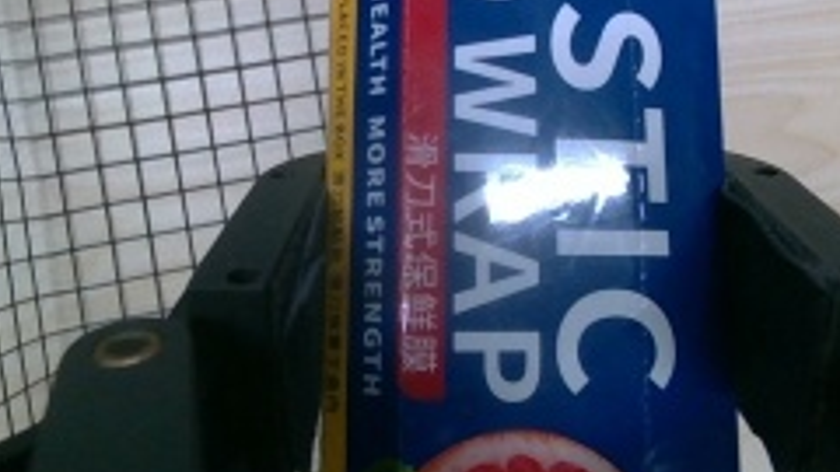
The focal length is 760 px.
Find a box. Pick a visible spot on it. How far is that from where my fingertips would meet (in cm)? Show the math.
Where the fingertips would meet: at (509, 211), depth ≈ 11.4 cm
Box: at (530, 449), depth ≈ 7.9 cm
Forward = object depth - fingertip depth = 7.9 - 11.4 = -3.5 cm
Right of the fingertips ≈ -0.1 cm
Down from the fingertips ≈ 2.3 cm
Straight-line distance = sqrt(forward^2 + right^2 + down^2) = sqrt((-3.5)^2 + (-0.1)^2 + 2.3^2) = 4.2 cm
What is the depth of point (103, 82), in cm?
25.6
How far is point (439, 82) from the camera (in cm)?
8.5
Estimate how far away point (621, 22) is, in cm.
9.0
